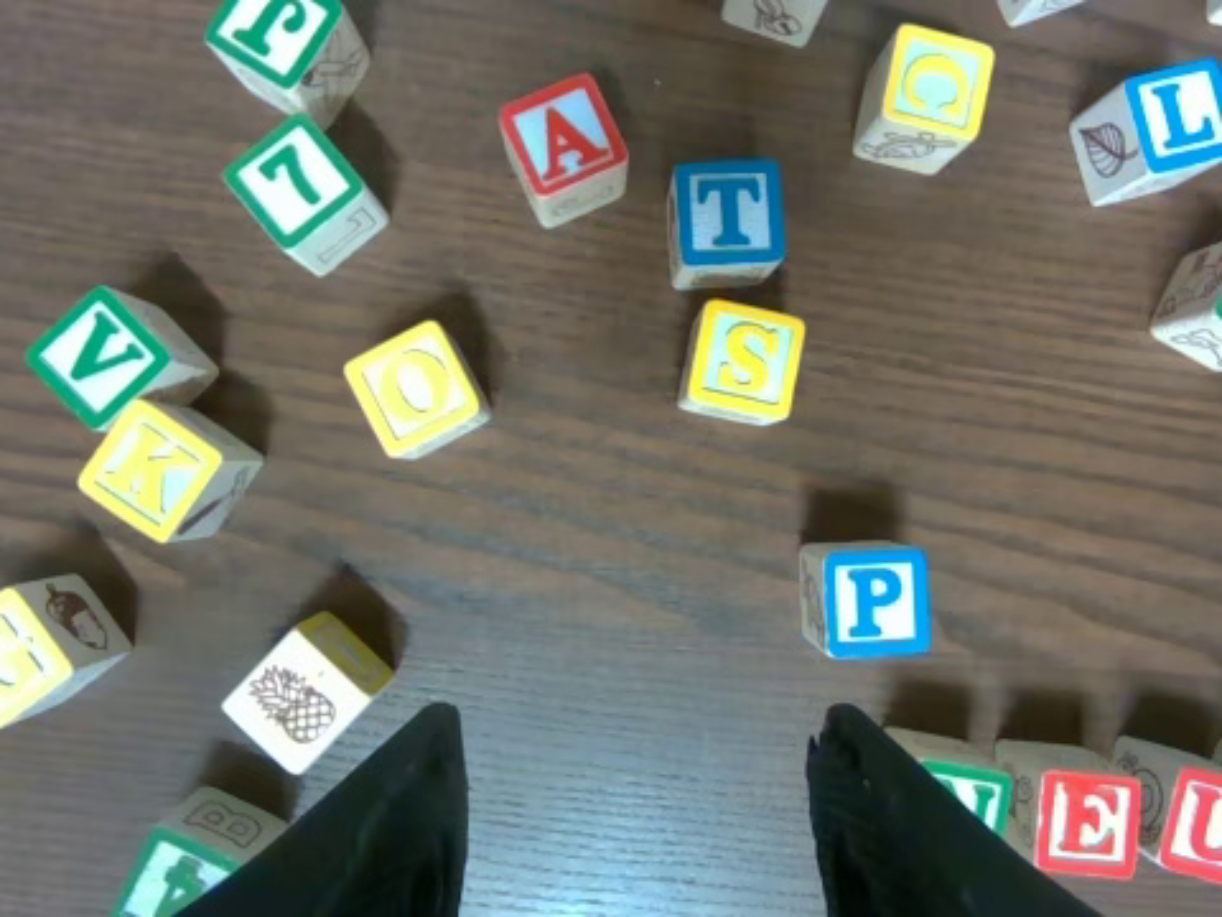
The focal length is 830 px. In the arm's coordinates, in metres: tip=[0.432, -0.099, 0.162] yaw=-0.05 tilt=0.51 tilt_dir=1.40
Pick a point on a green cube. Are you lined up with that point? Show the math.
Green cube: at (113, 355)
Going straight down, the gripper lands at: (590, 594)
Error right in the image ≈ -0.135 m
Error up in the image ≈ 0.068 m
Image right, in the arm's axes = (cos(yaw), sin(yaw)) = (cos(-0.05), sin(-0.05)) = (0.999, -0.050)
Image up, in the arm's axes = (-sin(yaw), cos(yaw)) = (0.050, 0.999)
Move = error right × image right + error up × image up = -0.135 × (0.999, -0.050) + 0.068 × (0.050, 0.999) = (-0.131, 0.075) m
Target = tip + move = (0.432, -0.099) + (-0.131, 0.075) = (0.301, -0.024) m
Length of the move = √((-0.131)² + 0.075²) = 0.151 m
Lined up (within 0.02 m)? 0.151 ≥ 0.02, so no
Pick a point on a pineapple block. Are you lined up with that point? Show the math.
Pineapple block: at (316, 678)
Going straight down, the gripper lands at: (590, 594)
Error right in the image ≈ -0.076 m
Error up in the image ≈ -0.021 m
Image right, in the arm's axes = (cos(yaw), sin(yaw)) = (cos(-0.05), sin(-0.05)) = (0.999, -0.050)
Image up, in the arm's axes = (-sin(yaw), cos(yaw)) = (0.050, 0.999)
Move = error right × image right + error up × image up = -0.076 × (0.999, -0.050) + (-0.021) × (0.050, 0.999) = (-0.077, -0.017) m
Target = tip + move = (0.432, -0.099) + (-0.077, -0.017) = (0.355, -0.116) m
Length of the move = √((-0.077)² + (-0.017)²) = 0.079 m
Lined up (within 0.02 m)? 0.079 ≥ 0.02, so no
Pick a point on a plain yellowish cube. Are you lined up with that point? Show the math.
Plain yellowish cube: at (42, 640)
Going straight down, the gripper lands at: (590, 594)
Error right in the image ≈ -0.151 m
Error up in the image ≈ -0.011 m
Image right, in the arm's axes = (cos(yaw), sin(yaw)) = (cos(-0.05), sin(-0.05)) = (0.999, -0.050)
Image up, in the arm's axes = (-sin(yaw), cos(yaw)) = (0.050, 0.999)
Move = error right × image right + error up × image up = -0.151 × (0.999, -0.050) + (-0.011) × (0.050, 0.999) = (-0.151, -0.003) m
Target = tip + move = (0.432, -0.099) + (-0.151, -0.003) = (0.281, -0.102) m
Length of the move = √((-0.151)² + (-0.003)²) = 0.151 m
Lined up (within 0.02 m)? 0.151 ≥ 0.02, so no
